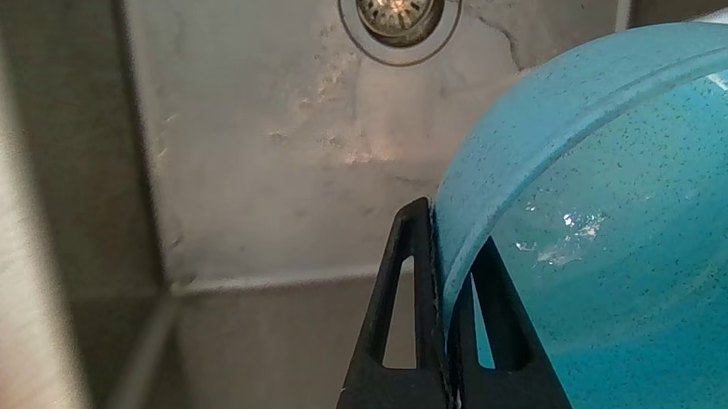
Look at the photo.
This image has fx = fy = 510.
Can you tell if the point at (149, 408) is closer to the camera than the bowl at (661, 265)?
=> no
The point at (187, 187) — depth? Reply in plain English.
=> In this image, the depth of the point at (187, 187) is roughly 476 mm.
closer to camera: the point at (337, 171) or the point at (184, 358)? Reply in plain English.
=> Looking at the point at (337, 171) and the point at (184, 358), the camera sits closer to the point at (184, 358).
